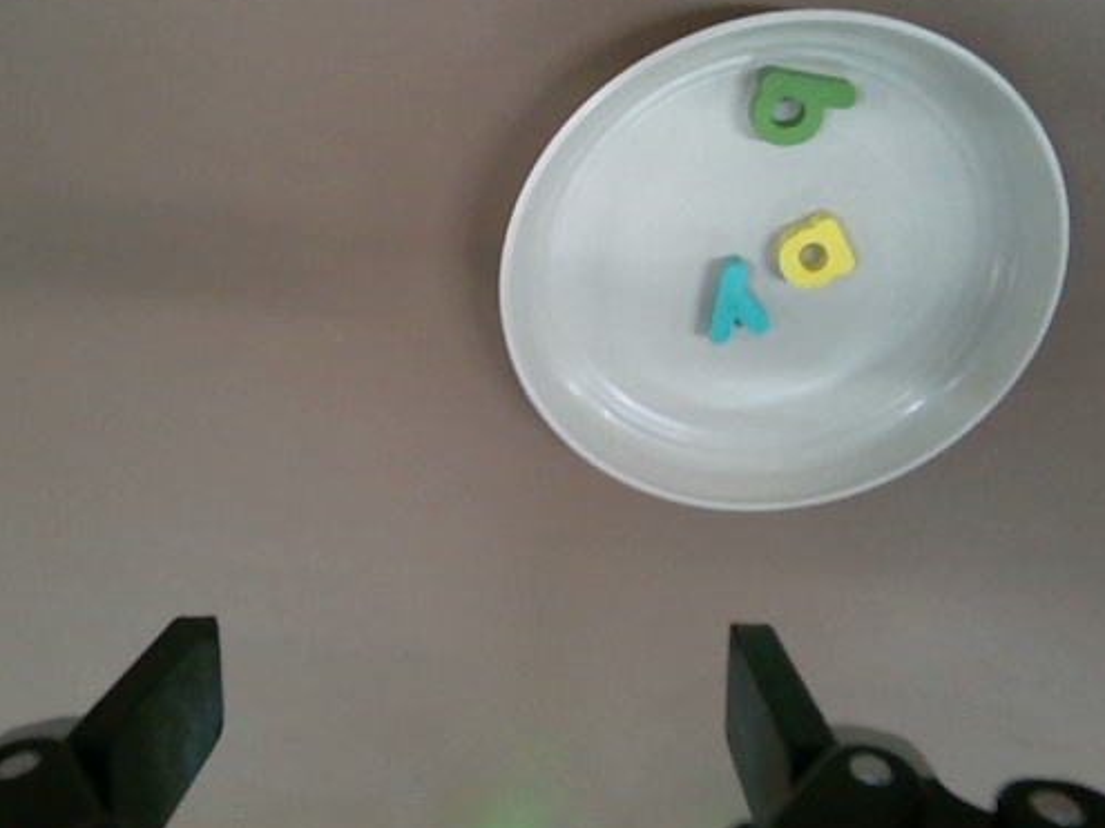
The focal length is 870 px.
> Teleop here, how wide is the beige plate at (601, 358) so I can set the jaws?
19.7 cm
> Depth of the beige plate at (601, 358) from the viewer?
34.6 cm
